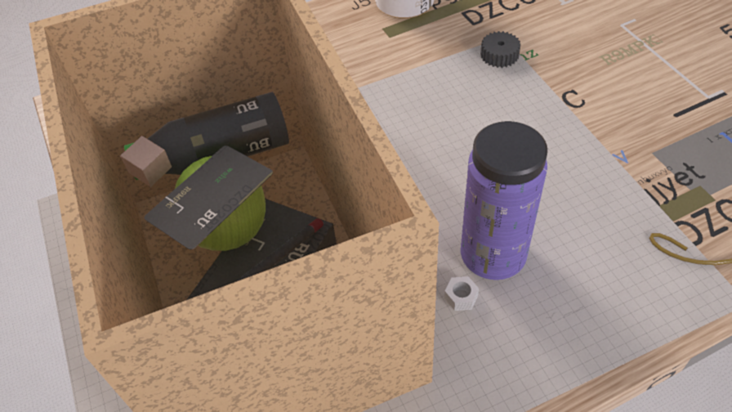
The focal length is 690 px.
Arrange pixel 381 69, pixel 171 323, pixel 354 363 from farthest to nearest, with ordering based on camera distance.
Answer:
pixel 381 69, pixel 354 363, pixel 171 323

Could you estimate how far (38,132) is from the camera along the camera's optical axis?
2041mm

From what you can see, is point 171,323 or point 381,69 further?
point 381,69

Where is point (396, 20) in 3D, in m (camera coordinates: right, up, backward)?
(0.038, 0.229, -0.853)

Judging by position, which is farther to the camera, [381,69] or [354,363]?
[381,69]

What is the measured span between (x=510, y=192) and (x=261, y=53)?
0.26m

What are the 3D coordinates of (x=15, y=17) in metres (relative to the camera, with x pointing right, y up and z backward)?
(-1.216, 0.654, -2.396)

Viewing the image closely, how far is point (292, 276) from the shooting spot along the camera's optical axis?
1.226ft

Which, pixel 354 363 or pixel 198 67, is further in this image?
pixel 198 67

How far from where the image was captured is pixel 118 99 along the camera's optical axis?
59.6 cm

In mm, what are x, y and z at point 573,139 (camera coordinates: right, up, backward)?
(216, 69, -716)

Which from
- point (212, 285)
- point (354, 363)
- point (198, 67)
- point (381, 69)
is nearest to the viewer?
point (354, 363)

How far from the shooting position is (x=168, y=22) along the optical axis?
560 mm

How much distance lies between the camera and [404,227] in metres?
0.39

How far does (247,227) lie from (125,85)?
0.17 m

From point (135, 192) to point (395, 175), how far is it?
1.199 ft

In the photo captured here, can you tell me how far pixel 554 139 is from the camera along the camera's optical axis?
0.72 meters

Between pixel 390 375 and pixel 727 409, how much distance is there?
47.12 inches

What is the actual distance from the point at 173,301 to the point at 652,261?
0.43 meters

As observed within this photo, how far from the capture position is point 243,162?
52.7 cm

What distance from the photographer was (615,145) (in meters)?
0.71

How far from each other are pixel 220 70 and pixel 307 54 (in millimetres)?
118

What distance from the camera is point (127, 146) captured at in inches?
22.06
